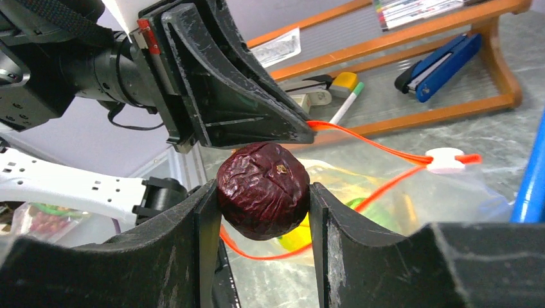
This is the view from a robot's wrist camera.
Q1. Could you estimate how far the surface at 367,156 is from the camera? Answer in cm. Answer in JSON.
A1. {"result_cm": 48.4}

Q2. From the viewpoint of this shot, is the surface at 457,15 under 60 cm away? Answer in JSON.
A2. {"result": true}

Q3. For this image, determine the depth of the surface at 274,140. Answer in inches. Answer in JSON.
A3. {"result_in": 8.3}

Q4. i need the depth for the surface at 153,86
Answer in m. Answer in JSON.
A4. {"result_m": 0.179}

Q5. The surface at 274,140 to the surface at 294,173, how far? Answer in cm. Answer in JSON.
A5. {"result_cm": 7.7}

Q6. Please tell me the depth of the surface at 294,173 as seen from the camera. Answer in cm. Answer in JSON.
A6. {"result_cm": 13.6}

